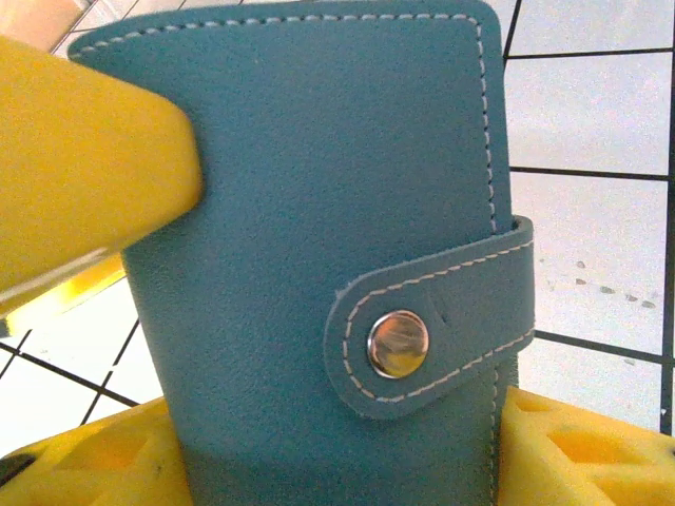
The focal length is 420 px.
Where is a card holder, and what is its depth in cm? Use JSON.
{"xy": [316, 211], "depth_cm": 6.2}
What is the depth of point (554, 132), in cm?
25.4
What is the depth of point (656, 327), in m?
0.188
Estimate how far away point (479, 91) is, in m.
0.069
